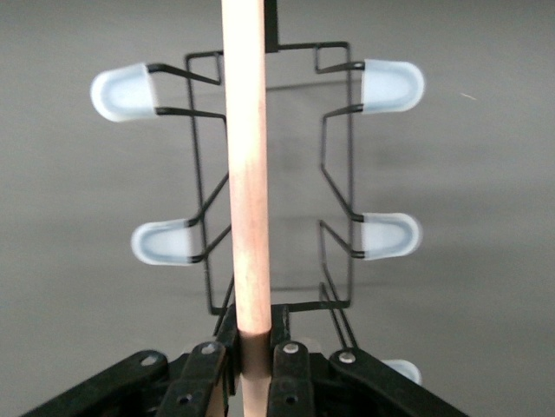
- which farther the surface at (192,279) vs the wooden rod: surface at (192,279)
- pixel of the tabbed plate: Not found
